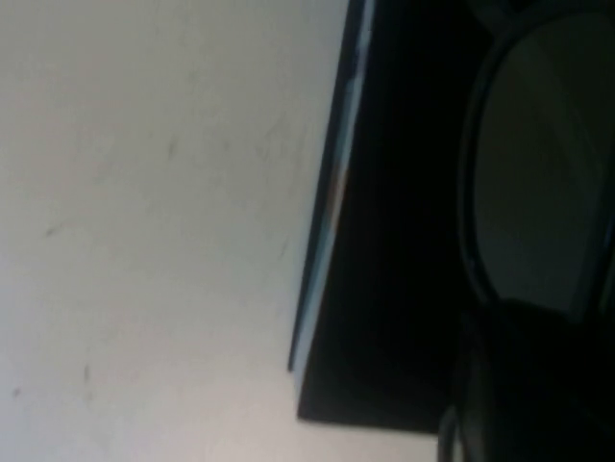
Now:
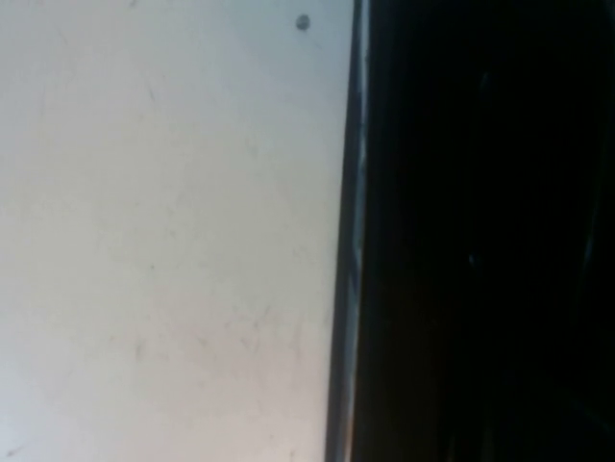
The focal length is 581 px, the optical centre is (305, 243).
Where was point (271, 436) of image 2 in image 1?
[269, 230]
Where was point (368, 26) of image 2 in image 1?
out of view
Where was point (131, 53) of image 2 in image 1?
out of view
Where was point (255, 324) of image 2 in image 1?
[264, 138]
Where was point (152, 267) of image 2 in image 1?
[187, 82]
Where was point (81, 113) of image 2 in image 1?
out of view
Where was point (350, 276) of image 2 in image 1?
[342, 103]
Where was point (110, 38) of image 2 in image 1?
out of view
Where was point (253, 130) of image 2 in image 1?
out of view
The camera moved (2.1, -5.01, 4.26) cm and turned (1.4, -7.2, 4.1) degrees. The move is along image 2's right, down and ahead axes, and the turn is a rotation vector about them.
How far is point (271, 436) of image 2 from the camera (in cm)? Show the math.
Match in image 1: (269, 230)
Lens distortion: small
Without the rotation = (269, 230) rotated by (-1.4, 7.2, -4.1) degrees = (342, 244)
Shift in y = 244 - 436 = -192 px
Pixels from centre = 244 - 243 = 1 px
Depth = (focal length * move down - pixels from centre * move ahead) / shift = (581 * (-5.01) - 1 * 4.26) / (-192) = (-2910.81 - 4.26) / (-192) = -2915.07 / (-192) = 15.2 cm
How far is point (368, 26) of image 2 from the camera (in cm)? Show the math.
Match in image 1: out of view, so can't triangulate
Depth by eye ~ 13.5 cm
